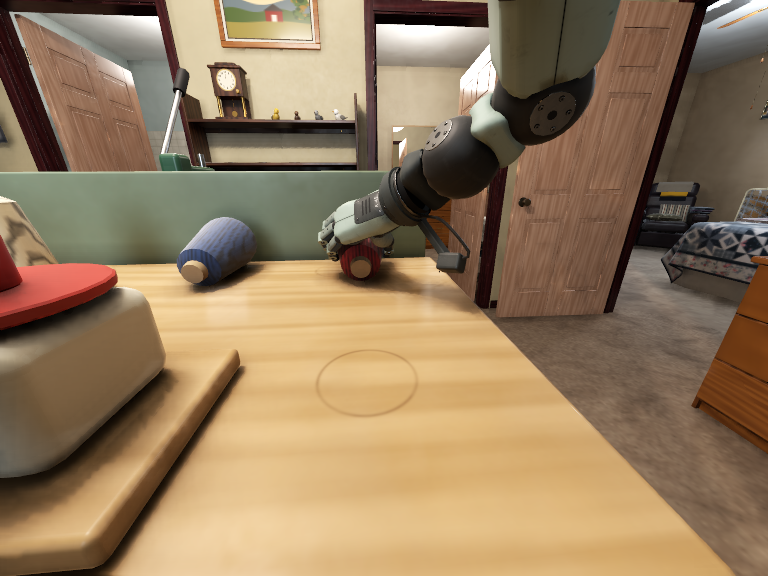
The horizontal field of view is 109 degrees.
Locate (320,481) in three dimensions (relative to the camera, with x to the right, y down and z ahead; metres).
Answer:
(-0.029, 0.088, 0.126)

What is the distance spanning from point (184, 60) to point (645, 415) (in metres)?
3.227

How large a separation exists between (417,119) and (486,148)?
5.008 m

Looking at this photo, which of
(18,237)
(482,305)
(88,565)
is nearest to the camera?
(88,565)

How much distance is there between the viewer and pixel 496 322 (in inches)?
87.25

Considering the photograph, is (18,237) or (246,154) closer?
(18,237)

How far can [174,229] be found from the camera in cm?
47.3

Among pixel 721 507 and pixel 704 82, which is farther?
pixel 704 82

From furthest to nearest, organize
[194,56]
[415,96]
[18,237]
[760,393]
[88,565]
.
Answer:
1. [415,96]
2. [194,56]
3. [760,393]
4. [18,237]
5. [88,565]

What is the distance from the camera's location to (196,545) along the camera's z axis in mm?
103

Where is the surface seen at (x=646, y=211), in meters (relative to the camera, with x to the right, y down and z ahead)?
(4.625, -1.348, 4.862)

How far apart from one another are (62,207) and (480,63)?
279.8cm

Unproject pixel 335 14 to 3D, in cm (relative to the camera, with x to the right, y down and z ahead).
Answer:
(-29.7, -167.6, 169.1)

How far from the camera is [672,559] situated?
99mm

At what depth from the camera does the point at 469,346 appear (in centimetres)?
23.0

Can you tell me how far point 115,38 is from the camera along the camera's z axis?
3363 millimetres

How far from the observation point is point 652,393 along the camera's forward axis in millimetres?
1454

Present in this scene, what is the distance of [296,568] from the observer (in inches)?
3.82

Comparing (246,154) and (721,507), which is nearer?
(721,507)

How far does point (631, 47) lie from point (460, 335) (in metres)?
2.523

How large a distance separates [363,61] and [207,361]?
2.200 metres

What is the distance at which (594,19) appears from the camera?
0.495 feet

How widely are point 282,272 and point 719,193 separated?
6.908 meters
